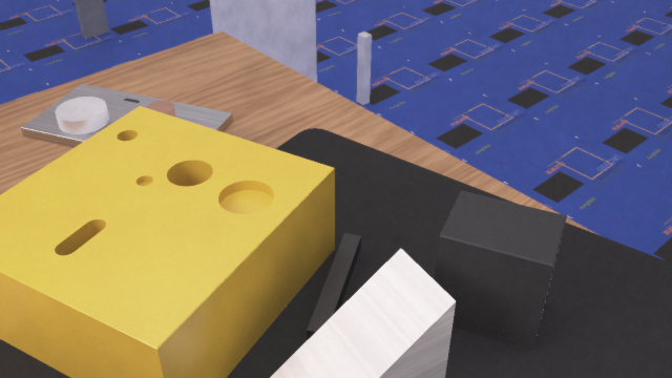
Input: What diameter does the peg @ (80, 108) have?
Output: 4.1 centimetres
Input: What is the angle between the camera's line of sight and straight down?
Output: 53°
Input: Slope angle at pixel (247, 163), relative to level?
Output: 0°
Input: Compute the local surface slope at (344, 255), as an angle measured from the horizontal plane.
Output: 0°
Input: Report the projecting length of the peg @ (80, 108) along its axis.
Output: 1.3 centimetres
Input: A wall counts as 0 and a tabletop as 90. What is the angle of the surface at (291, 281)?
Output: 0°
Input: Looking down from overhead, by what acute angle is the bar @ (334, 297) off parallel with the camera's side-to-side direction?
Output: 75°
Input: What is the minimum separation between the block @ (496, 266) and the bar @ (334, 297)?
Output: 5.5 centimetres
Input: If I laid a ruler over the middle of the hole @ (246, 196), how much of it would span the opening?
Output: 3.3 centimetres
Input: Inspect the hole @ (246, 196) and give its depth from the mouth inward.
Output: 0.7 centimetres
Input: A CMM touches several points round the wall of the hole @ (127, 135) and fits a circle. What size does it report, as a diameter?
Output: 1.4 centimetres
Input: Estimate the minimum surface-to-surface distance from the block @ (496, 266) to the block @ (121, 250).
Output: 7.9 centimetres
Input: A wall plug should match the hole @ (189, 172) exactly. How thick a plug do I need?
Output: 2.8 centimetres
